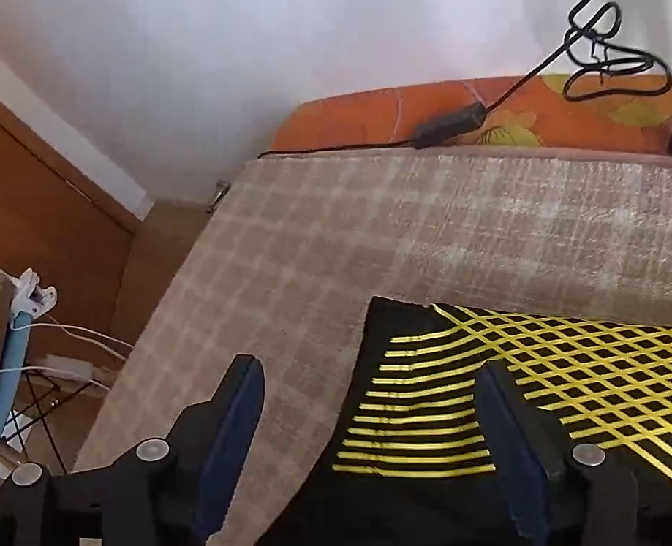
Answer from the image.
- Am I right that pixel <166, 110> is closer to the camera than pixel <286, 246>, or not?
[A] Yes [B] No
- [B] No
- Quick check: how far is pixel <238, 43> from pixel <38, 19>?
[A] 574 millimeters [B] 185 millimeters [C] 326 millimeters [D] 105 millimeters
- [A] 574 millimeters
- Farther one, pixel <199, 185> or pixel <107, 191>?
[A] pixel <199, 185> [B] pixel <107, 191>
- [B] pixel <107, 191>
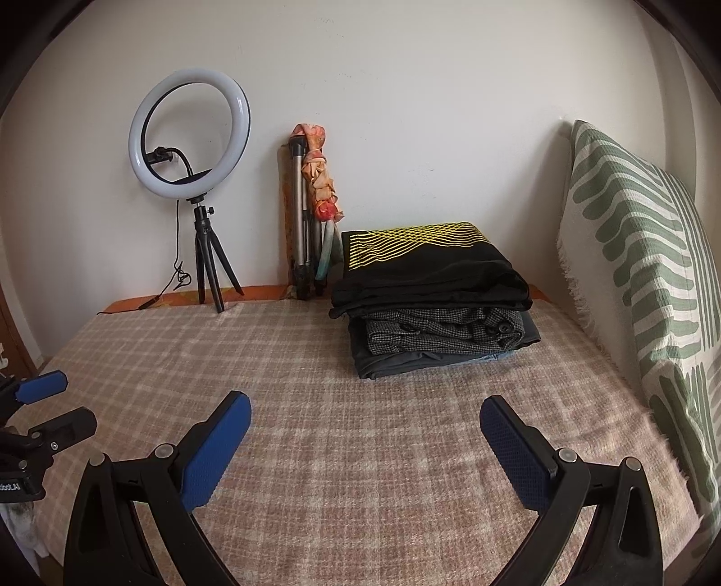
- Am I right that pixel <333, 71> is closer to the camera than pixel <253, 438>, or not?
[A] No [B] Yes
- [A] No
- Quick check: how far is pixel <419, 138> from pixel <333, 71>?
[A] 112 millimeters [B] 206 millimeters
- [B] 206 millimeters
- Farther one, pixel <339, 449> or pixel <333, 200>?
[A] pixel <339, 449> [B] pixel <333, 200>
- [B] pixel <333, 200>
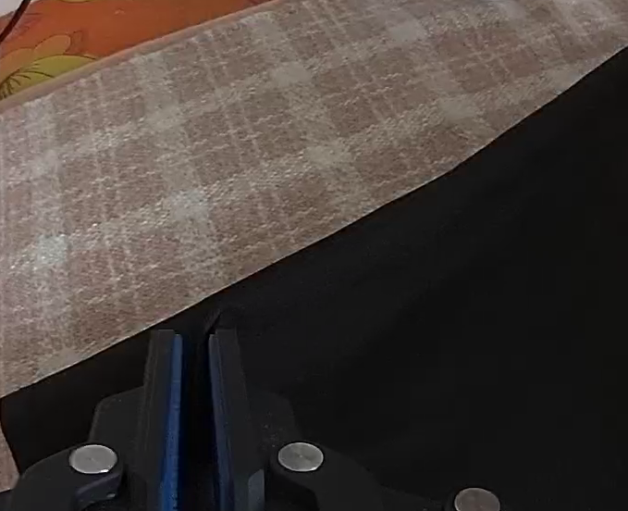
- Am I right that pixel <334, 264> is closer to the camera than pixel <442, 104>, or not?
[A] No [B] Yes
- [B] Yes
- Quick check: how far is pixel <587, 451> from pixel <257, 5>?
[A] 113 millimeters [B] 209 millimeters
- [B] 209 millimeters
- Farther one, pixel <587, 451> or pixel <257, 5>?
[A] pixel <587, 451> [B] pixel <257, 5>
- [B] pixel <257, 5>
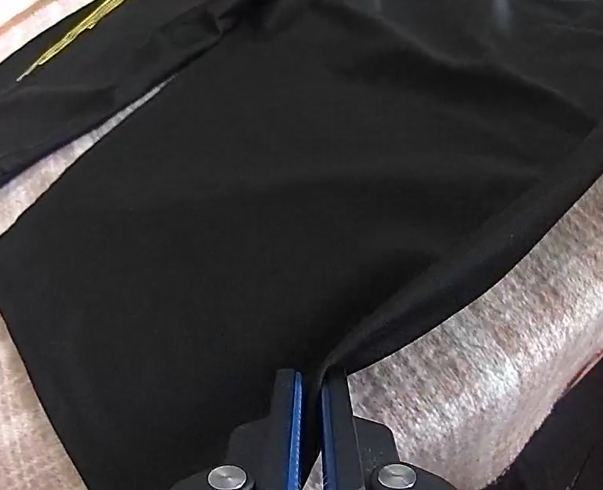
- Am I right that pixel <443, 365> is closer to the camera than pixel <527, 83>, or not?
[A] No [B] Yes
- [B] Yes
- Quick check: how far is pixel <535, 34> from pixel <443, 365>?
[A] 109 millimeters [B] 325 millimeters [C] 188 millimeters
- [C] 188 millimeters
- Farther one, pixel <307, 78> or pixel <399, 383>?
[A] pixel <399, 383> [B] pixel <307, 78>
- [B] pixel <307, 78>
